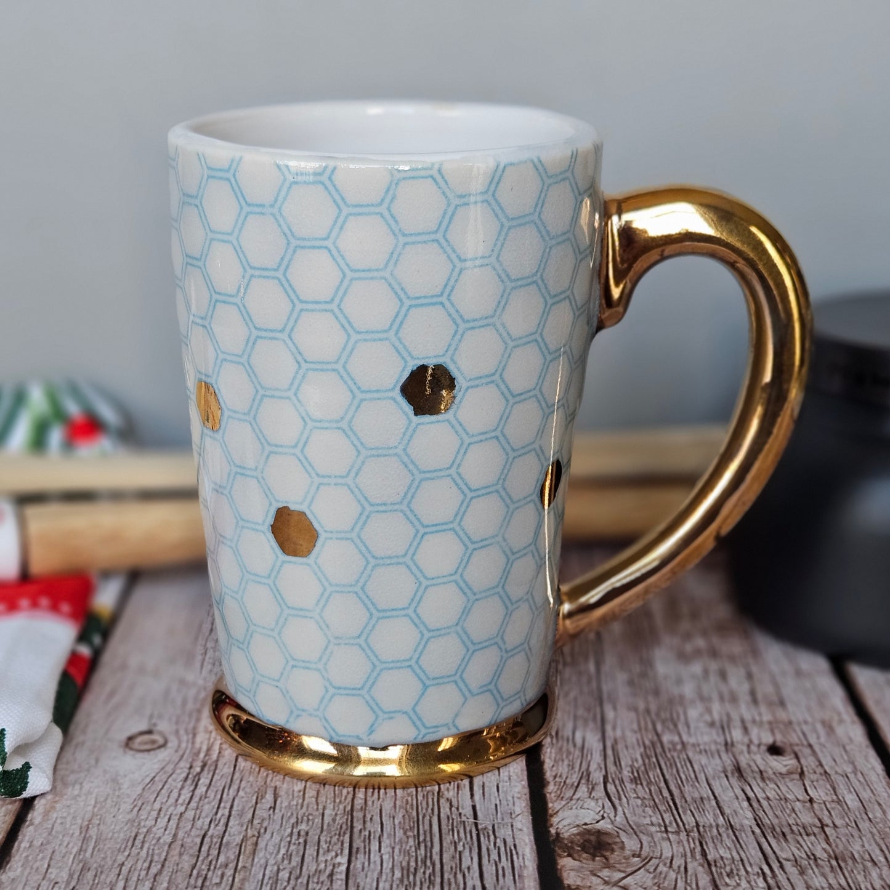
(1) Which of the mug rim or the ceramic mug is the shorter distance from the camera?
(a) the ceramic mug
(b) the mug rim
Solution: (a) the ceramic mug
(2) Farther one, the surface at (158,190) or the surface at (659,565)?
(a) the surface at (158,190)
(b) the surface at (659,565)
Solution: (a) the surface at (158,190)
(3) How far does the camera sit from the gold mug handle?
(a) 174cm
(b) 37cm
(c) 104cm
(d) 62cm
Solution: (b) 37cm
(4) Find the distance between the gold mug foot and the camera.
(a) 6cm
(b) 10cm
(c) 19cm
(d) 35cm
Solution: (d) 35cm
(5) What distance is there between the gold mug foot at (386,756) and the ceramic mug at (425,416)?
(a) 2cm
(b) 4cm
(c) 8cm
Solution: (c) 8cm
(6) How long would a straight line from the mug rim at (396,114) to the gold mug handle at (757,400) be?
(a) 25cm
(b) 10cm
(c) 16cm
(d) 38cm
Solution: (b) 10cm
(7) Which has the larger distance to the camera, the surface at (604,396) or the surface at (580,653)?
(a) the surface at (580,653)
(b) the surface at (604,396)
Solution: (b) the surface at (604,396)
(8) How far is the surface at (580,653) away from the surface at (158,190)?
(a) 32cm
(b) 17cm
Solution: (b) 17cm
